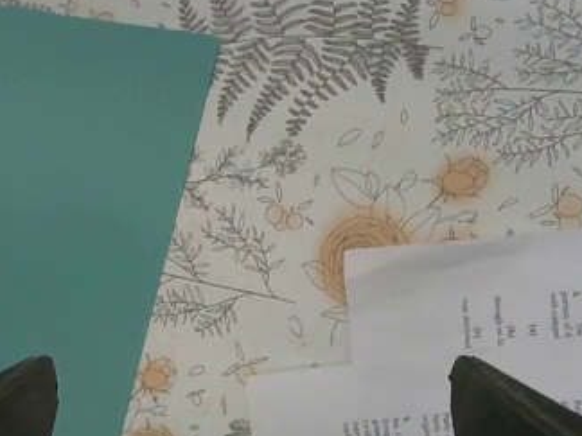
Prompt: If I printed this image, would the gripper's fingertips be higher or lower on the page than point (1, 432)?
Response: higher

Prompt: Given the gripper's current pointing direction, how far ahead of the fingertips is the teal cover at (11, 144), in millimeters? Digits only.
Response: 231

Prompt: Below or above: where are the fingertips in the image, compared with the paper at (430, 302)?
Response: below

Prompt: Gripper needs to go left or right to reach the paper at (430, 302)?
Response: right

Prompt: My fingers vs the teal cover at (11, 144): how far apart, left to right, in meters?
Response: left by 0.137

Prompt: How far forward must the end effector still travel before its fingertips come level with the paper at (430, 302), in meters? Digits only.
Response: 0.108

